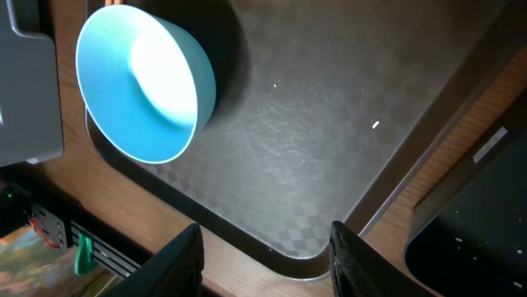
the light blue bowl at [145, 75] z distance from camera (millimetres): 252
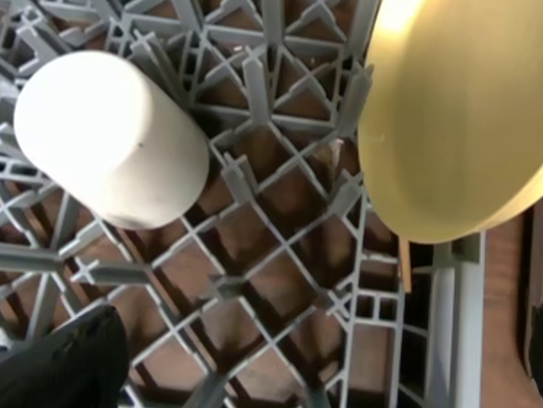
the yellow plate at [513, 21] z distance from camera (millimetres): 205
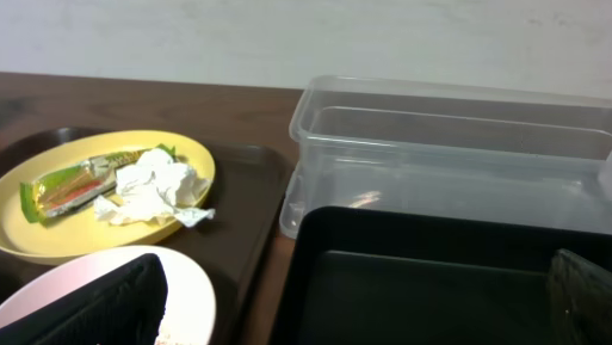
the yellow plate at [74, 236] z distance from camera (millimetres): 315
